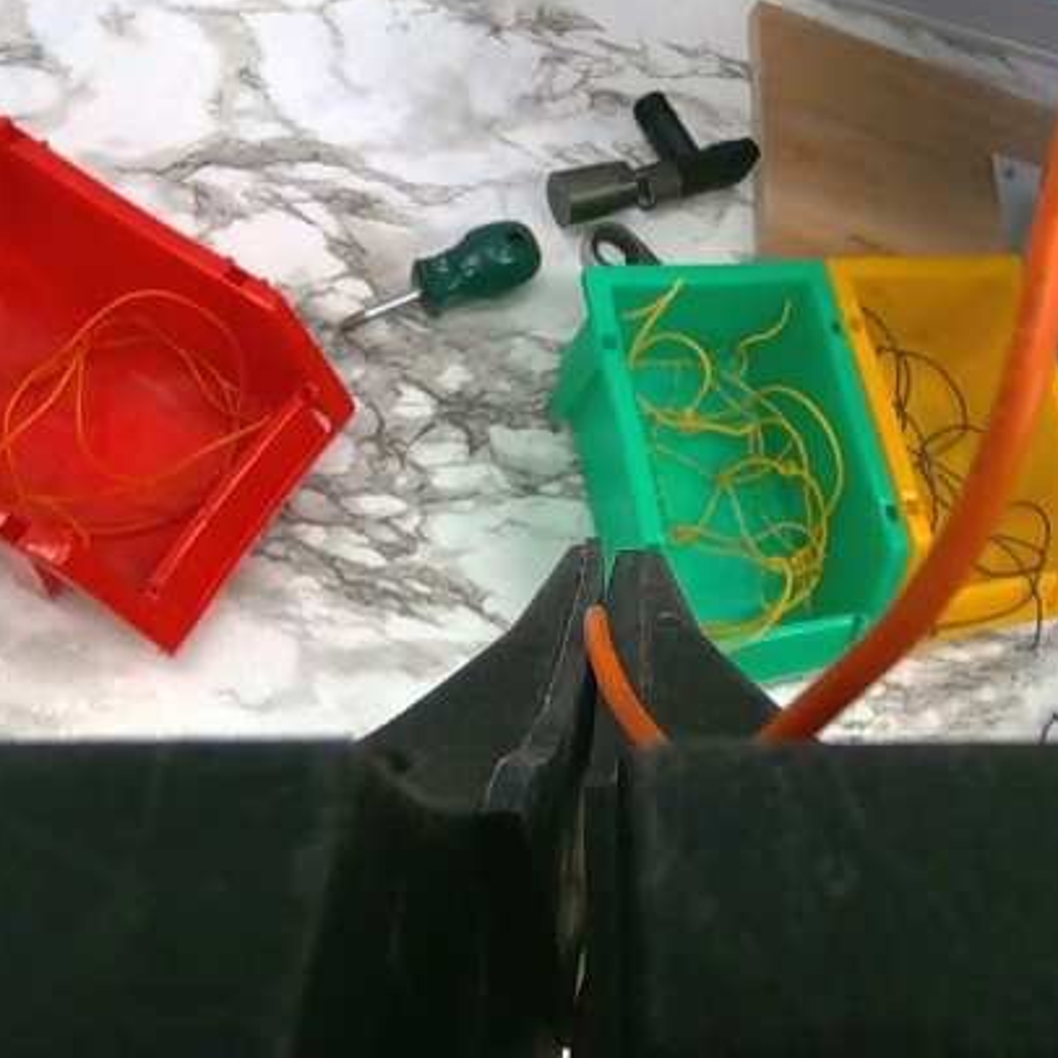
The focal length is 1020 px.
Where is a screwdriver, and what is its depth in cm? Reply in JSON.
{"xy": [491, 261], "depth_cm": 46.8}
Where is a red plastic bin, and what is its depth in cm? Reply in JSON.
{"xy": [45, 360], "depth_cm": 39.8}
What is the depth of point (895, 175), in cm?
62.4
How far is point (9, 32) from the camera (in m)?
0.445
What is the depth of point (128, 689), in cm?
37.4
